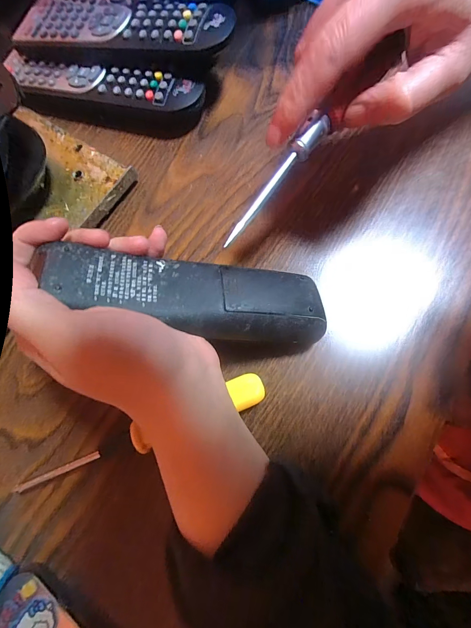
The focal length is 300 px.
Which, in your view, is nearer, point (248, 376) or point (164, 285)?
point (164, 285)

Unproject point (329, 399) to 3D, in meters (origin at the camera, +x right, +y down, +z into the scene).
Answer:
(0.058, 0.053, 0.188)

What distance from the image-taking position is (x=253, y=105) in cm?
25.1

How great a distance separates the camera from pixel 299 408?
18.9cm

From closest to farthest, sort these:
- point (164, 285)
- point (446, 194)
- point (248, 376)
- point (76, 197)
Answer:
point (164, 285), point (248, 376), point (446, 194), point (76, 197)

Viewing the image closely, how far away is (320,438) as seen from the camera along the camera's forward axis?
0.182m

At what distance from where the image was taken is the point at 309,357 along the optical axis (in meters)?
0.197

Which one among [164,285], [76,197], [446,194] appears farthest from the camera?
[76,197]

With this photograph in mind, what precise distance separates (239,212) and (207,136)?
77mm

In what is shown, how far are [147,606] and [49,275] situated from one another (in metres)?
0.185

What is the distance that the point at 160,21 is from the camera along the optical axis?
8.89 inches

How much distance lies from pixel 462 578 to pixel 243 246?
1.493ft

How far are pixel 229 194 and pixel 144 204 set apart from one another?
0.067 meters

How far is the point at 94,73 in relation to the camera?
0.816 ft

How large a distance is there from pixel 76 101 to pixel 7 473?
0.284 m

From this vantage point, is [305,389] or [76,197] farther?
[76,197]

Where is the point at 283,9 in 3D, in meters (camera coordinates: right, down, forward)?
(0.043, -0.276, 0.275)

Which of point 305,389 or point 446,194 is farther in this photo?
point 446,194

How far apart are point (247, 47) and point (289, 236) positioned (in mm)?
189

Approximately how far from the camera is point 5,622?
0.536 feet

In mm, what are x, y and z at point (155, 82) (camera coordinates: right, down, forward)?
(-62, -180, 235)

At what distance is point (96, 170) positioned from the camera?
24.5 cm

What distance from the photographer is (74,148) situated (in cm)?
25.5
